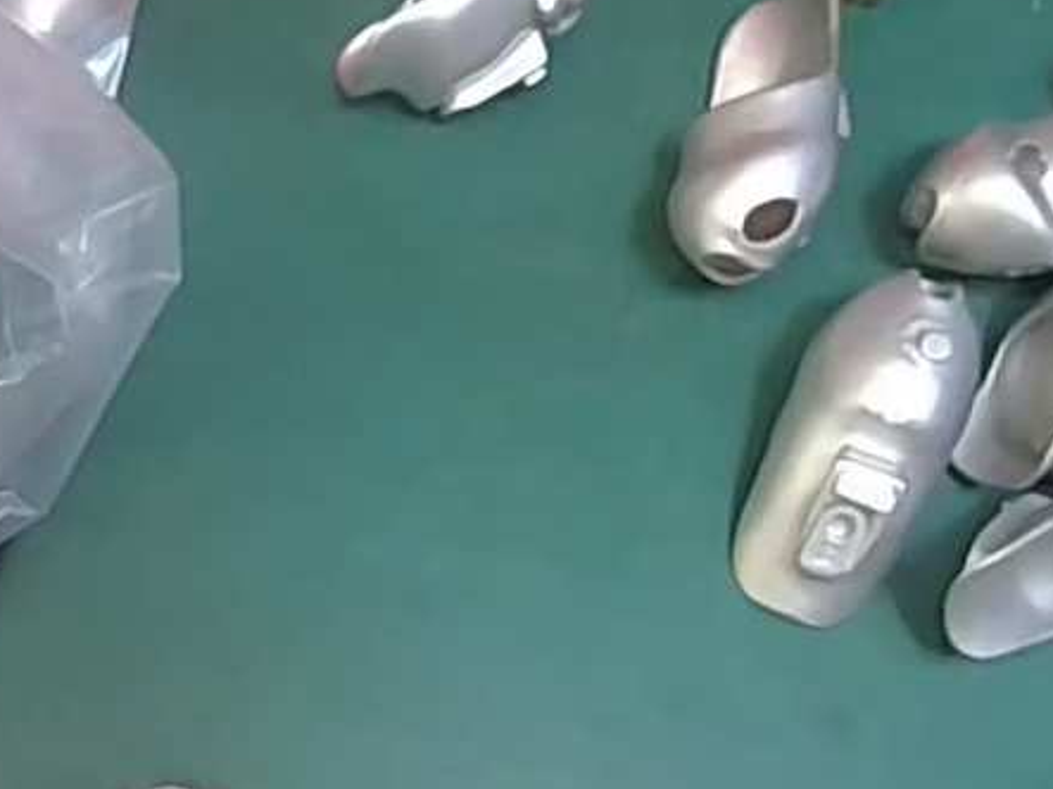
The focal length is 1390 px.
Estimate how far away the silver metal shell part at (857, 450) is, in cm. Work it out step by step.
Opposite edges: (933, 279), (788, 620)
True size ≈ 8.4 cm
Size in pixels = √((933 - 788)² + (620 - 279)²) = 371 px
Depth = focal length · true size / size in pixels = 1390 · 8.4 / 371 = 31.5 cm
